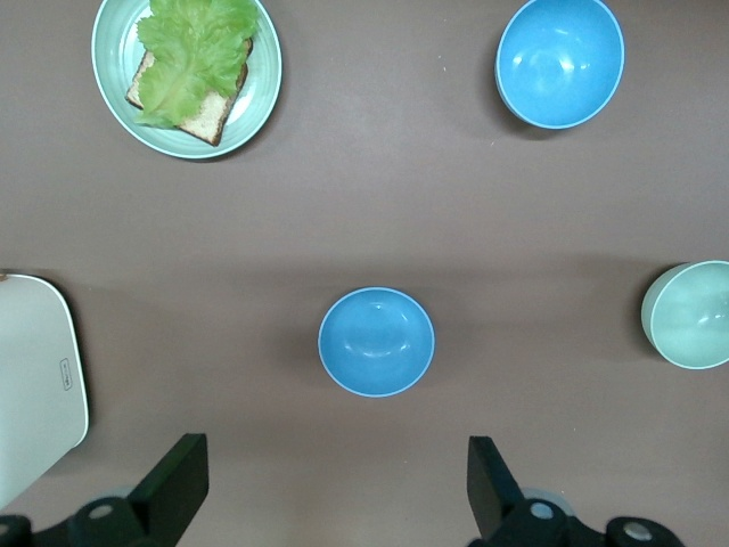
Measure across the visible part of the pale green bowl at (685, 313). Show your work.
True size: about 12.7 cm
Edge pixels: (685, 263), (685, 367)
Size in pixels = 367 - 263 = 104 px
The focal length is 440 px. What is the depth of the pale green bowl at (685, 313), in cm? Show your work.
Distance from the camera = focal length * true size / size in pixels = 440 * 12.7 / 104 = 53.7 cm
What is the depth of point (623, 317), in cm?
56.7
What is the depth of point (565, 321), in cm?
56.5
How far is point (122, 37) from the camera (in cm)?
47.4
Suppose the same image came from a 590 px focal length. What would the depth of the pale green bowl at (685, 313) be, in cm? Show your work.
Distance from the camera = focal length * true size / size in pixels = 590 * 12.7 / 104 = 72.0 cm
